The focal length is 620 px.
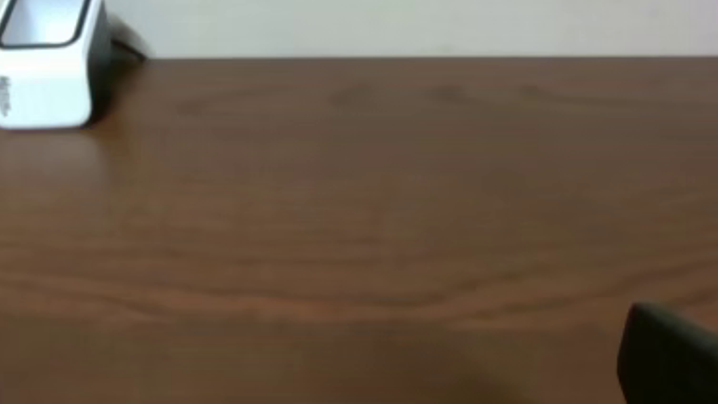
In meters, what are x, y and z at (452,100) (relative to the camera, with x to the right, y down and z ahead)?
(0.078, -0.087, 0.533)

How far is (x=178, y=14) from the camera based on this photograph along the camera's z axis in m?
0.569

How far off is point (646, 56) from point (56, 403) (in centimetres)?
58.2

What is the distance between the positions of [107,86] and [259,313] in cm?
31.1

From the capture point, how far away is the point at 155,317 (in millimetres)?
324

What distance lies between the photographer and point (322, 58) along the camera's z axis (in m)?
0.602

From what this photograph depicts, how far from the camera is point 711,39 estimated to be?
60.7 centimetres

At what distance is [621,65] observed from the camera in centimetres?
59.8

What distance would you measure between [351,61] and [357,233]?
259 mm

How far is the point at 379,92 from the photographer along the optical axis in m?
0.541

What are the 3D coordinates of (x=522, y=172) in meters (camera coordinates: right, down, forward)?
(0.112, -0.022, 0.445)

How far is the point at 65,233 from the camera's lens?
37.5 centimetres

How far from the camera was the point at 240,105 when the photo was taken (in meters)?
0.516

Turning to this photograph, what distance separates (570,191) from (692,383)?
1.186ft

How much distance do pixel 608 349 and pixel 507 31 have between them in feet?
1.178

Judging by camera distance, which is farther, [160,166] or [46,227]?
[160,166]

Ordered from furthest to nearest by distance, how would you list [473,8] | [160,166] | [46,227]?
[473,8] > [160,166] > [46,227]

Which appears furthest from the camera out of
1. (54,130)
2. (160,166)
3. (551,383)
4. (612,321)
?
(54,130)

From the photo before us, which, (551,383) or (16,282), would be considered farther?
(16,282)

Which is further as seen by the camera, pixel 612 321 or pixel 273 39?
pixel 273 39

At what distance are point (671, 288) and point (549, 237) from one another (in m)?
0.067

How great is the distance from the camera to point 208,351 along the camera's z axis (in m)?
0.307

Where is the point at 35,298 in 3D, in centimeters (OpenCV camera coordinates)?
(-18.0, 5.4, 32.9)
